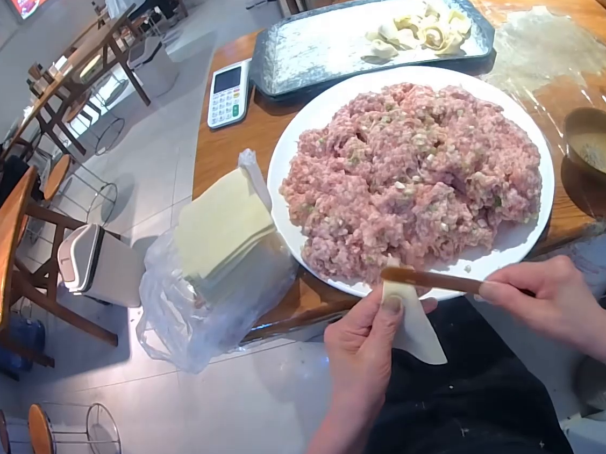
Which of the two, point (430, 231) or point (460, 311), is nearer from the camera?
point (430, 231)

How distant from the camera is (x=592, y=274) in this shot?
627 millimetres

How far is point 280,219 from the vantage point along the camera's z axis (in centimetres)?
39.7

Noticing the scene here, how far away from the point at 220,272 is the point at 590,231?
0.43 metres

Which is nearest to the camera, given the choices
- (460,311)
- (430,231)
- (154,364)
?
(430,231)

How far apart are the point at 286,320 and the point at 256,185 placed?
0.15 metres

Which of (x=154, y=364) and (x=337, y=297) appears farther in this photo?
(x=154, y=364)

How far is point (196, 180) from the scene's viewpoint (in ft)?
1.73

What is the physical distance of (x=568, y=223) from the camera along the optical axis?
0.987ft

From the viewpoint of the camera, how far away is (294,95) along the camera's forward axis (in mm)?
512

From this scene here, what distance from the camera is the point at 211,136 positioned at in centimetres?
56.2

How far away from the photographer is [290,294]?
38.4cm

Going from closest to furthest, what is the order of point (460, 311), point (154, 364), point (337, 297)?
point (337, 297), point (460, 311), point (154, 364)

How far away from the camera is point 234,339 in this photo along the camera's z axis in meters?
0.37

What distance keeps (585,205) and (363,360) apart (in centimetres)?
33.7

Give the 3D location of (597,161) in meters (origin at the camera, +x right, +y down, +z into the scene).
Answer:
(0.367, -0.101, 0.297)

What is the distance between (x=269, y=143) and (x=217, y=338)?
28.9 centimetres

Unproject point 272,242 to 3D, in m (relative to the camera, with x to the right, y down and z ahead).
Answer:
(-0.032, 0.015, 0.338)

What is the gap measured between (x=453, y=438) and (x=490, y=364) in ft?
0.40

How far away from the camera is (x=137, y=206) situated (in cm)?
190.3

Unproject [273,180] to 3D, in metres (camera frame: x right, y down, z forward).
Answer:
(-0.040, -0.060, 0.430)

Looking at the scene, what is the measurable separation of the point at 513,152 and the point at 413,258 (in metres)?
0.15
